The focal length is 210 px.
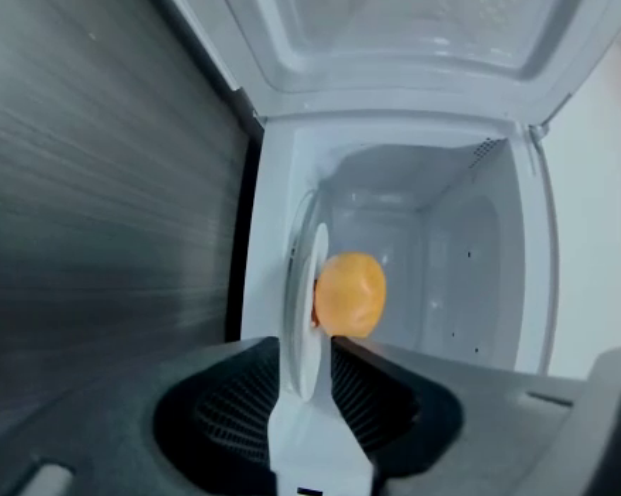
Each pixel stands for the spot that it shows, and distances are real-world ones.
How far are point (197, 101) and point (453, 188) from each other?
0.298 meters

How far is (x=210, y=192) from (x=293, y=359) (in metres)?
0.144

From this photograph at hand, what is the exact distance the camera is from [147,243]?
0.311 ft

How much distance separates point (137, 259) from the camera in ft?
0.294

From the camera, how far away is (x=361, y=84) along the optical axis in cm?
11.8

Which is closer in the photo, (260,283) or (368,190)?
(260,283)

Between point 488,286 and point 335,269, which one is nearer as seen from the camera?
point 335,269

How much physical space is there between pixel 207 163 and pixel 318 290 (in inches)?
5.03

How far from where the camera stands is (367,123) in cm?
14.9

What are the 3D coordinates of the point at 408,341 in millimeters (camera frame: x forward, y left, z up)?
(383, -191, -186)

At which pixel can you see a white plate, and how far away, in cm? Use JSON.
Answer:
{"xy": [306, 290], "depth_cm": 16.1}

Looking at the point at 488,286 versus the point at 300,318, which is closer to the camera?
the point at 300,318

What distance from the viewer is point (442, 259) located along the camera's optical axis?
0.313 meters

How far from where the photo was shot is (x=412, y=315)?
384 mm

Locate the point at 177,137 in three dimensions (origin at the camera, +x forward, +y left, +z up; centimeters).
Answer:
(10.3, 7.8, 6.4)

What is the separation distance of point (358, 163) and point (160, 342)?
24.5cm

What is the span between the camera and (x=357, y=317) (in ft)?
0.530

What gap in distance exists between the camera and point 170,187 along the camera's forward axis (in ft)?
0.345
